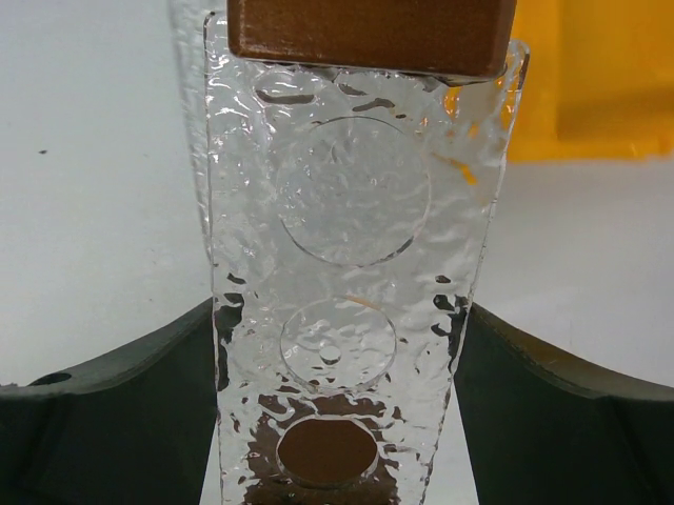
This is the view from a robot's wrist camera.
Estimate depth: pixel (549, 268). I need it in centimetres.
Approximately 30.2 cm.
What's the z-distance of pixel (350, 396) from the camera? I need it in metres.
Somewhere near 0.122 m.
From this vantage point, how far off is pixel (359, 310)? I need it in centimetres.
Roughly 11.5 cm from the viewpoint.
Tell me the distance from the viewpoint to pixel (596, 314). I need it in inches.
Its depth is about 12.4 in.
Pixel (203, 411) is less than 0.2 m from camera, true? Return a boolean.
true
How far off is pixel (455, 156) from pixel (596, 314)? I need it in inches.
My estimate is 11.1 in.
